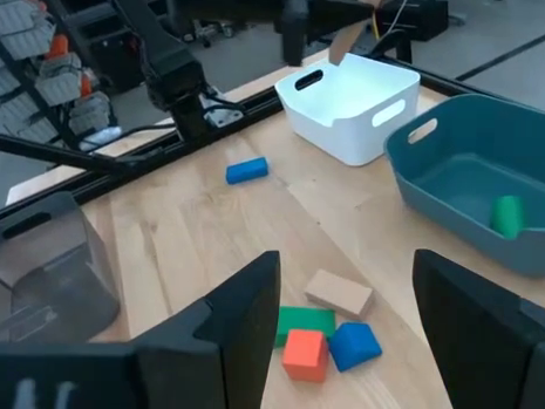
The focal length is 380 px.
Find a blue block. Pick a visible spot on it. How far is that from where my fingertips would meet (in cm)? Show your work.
Where the fingertips would meet: pixel (345, 264), depth ≈ 10.9 cm
Blue block: pixel (355, 346), depth ≈ 30.6 cm
Forward = object depth - fingertip depth = 30.6 - 10.9 = 19.7 cm
Right of the fingertips ≈ 2.7 cm
Down from the fingertips ≈ 10.0 cm
Straight-line distance = sqrt(forward^2 + right^2 + down^2) = sqrt(19.7^2 + 2.7^2 + 10.0^2) = 22.3 cm
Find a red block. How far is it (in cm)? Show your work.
Position in the image: (305, 349)
Opposite edges: (303, 379), (307, 330)
Size in pixels = sqrt((307 - 303)^2 + (379 - 330)^2) = 49 px
True size ≈ 3.8 cm
Depth = focal length * true size / size in pixels = 380 * 3.8 / 49 = 29.5 cm
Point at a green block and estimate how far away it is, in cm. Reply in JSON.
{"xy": [305, 319], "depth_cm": 34.2}
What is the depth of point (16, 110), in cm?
227.2
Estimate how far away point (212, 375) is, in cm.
5.4
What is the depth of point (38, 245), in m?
0.499
